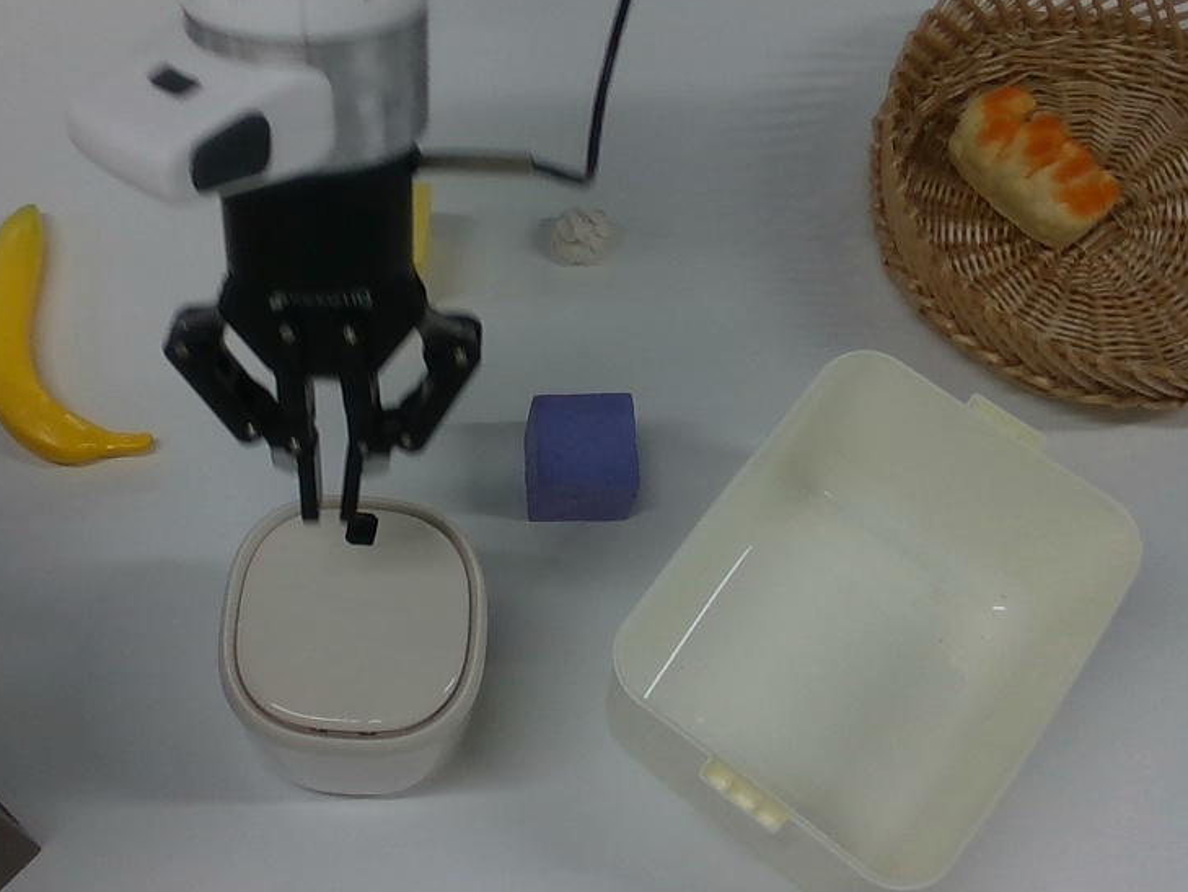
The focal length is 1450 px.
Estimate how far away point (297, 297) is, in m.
0.544
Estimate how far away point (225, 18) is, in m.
0.484
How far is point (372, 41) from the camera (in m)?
0.487
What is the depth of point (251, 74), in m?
0.484
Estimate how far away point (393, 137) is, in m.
0.514
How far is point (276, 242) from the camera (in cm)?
53.2
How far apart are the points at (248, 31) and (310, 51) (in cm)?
2.3
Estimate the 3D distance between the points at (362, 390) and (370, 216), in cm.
8.5
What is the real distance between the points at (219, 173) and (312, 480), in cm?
18.8
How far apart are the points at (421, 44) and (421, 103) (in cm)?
2.2
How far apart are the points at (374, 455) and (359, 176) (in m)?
0.137
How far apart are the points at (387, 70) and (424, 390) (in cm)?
14.5
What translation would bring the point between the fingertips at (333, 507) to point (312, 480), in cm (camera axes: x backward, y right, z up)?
1.2, -0.8, 1.3
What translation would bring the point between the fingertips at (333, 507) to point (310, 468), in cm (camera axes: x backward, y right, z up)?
2.1, -0.8, 1.8
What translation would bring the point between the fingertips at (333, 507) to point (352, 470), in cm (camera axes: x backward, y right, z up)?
2.7, 1.0, 1.8
